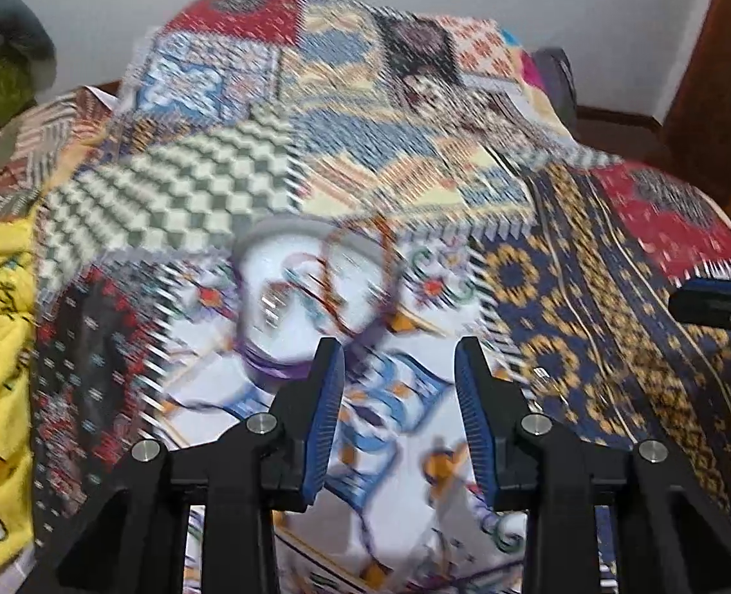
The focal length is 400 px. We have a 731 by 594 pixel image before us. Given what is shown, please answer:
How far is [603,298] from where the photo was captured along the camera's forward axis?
10.02 inches

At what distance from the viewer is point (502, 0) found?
1148 mm

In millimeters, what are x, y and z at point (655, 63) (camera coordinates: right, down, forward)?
(1497, -1178, 1366)

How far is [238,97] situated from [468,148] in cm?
36.5

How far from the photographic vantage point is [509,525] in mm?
160

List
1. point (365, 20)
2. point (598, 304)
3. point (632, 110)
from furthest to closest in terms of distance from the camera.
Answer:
1. point (632, 110)
2. point (365, 20)
3. point (598, 304)

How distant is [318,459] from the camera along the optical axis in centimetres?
8.5

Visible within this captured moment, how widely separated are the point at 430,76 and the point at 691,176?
1.769 meters

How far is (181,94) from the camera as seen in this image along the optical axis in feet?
1.440

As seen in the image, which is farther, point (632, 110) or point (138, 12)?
point (632, 110)

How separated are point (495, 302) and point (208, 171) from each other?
22.3cm

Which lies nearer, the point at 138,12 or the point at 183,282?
the point at 183,282

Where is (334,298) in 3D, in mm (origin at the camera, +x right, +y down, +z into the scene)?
(-17, 1, 209)

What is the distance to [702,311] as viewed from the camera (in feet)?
0.441

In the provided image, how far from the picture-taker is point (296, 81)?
1.697 feet

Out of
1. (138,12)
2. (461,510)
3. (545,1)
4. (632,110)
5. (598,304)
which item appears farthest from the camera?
(632,110)

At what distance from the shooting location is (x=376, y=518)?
6.24 inches

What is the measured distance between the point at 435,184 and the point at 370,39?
47.5 centimetres

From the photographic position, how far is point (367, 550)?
5.79 inches

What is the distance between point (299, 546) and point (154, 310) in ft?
0.514

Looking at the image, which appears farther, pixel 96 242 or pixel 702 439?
pixel 96 242

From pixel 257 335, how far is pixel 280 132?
0.184m

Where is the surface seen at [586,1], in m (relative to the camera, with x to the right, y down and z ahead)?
(0.922, -1.233, 1.125)
